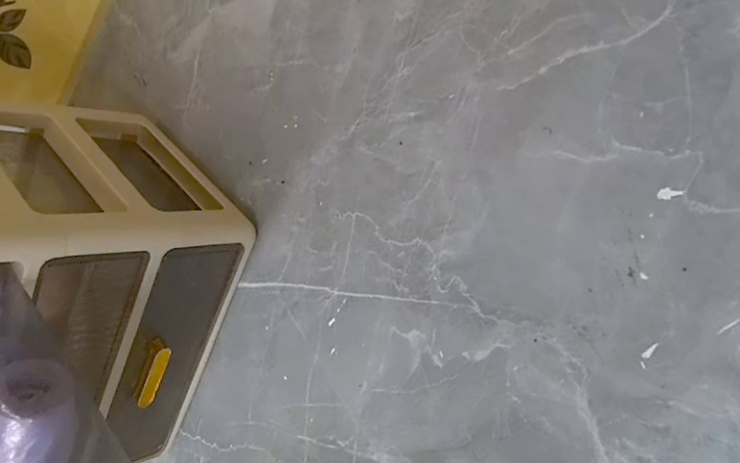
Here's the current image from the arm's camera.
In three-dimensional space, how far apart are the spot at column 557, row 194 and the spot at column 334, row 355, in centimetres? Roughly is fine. ~17 cm
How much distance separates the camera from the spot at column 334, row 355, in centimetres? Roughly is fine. I'd say 41 cm.
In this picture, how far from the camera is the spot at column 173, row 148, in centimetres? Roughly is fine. Maybe 48 cm.
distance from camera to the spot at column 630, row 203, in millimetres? Approximately 308 mm.
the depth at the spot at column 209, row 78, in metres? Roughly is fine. The depth is 0.47 m.
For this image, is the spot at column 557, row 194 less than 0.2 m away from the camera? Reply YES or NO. NO.
